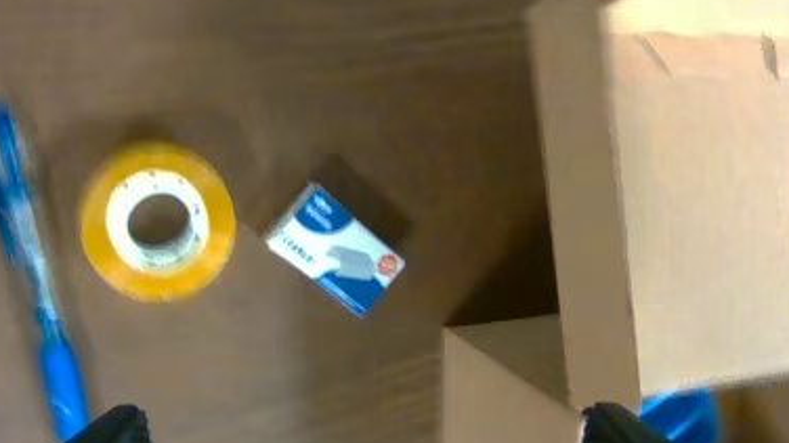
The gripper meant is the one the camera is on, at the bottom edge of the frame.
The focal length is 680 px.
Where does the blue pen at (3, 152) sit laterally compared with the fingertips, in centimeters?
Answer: Estimate: 13.1 cm left.
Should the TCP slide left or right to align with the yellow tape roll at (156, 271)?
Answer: Confirmed: left.
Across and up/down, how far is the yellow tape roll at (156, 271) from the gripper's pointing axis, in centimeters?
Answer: Move the gripper 8.0 cm left and 6.3 cm down.
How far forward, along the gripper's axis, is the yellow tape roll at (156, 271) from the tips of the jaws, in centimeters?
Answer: Still 14.3 cm.
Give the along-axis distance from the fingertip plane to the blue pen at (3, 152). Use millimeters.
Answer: 151 mm more.
